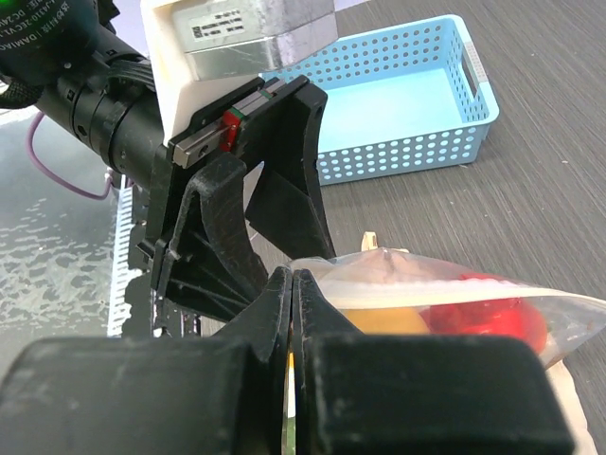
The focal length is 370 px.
What's the z-distance of the spot at x=459, y=130 from the camera? Measure in m. Tell me briefly.

Measured from the camera, the spot at x=459, y=130 is 0.426 m away.

The spot at x=122, y=166 nearer to the lens than the spot at x=503, y=388? Yes or no?

No.

Compared with the spot at x=223, y=261, is the spot at x=530, y=128 closer to the camera? Yes or no?

No.

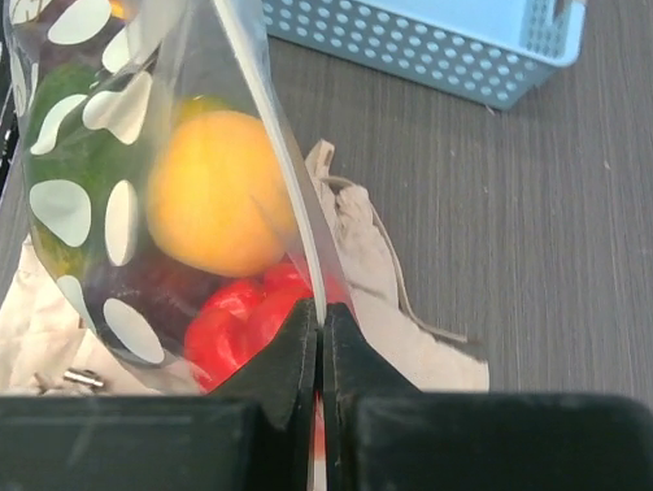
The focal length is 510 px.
What's the z-distance of the spot at x=462, y=155 from the camera? Measure in m. Tell me briefly.

Measured from the camera, the spot at x=462, y=155 is 0.439 m away.

The spot at x=34, y=17 nearer to the lens than the spot at x=101, y=150? Yes or no?

No.

Compared with the spot at x=73, y=207, is the spot at x=399, y=368 closer to the camera? Yes or no?

No.

